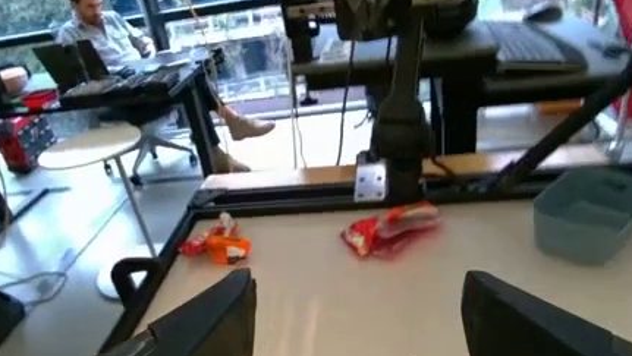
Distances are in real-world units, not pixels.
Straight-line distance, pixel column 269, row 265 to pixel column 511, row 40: 87 cm.
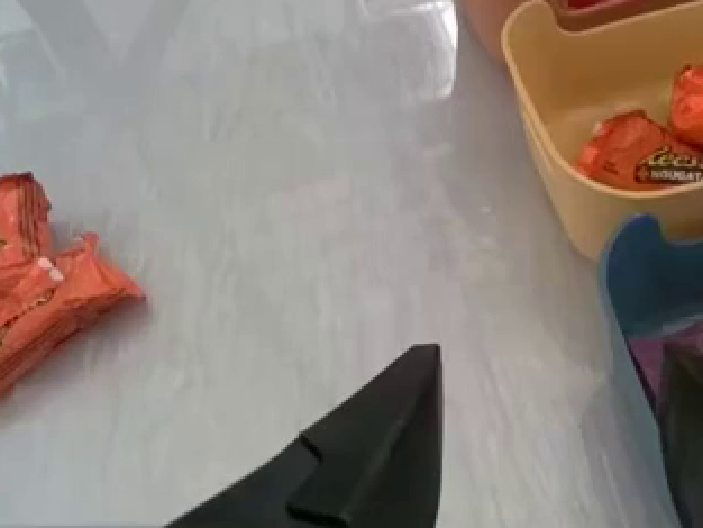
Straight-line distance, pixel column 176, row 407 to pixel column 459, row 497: 11 cm.
